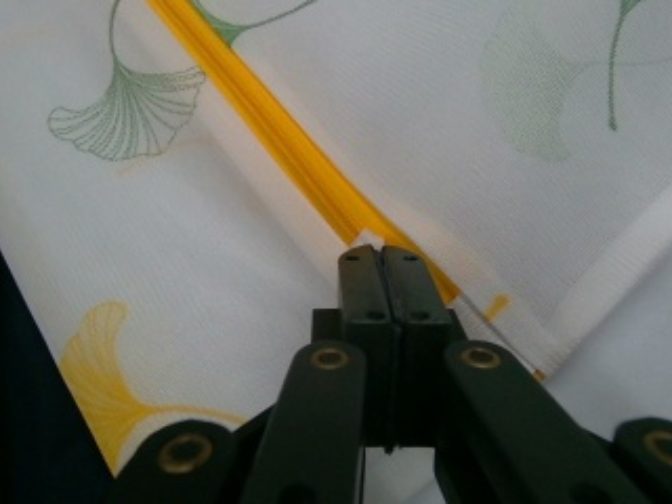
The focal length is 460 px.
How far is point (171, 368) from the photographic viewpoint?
0.124m

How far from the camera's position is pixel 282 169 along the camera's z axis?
136 mm

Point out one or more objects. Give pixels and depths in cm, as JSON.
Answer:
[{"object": "zipper strip", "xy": [284, 143], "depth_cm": 13.7}]

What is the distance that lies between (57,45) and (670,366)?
21.4 centimetres

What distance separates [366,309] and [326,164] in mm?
67

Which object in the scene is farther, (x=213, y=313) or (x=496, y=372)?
(x=213, y=313)

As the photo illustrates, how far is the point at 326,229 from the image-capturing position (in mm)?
125

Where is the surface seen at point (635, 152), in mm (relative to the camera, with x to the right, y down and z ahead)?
(83, -28, 125)

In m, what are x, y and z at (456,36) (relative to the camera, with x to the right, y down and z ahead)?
(0.037, -0.067, 0.141)

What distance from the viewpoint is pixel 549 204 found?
0.127m

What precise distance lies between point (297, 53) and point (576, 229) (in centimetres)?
10.0

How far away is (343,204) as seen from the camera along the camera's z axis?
0.432 ft

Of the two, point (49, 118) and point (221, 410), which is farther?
point (49, 118)

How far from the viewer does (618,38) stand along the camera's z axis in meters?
0.131

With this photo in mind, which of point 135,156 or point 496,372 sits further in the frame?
point 135,156

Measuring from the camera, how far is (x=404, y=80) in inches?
5.50

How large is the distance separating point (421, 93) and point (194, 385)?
0.107 metres

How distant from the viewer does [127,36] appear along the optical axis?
156mm
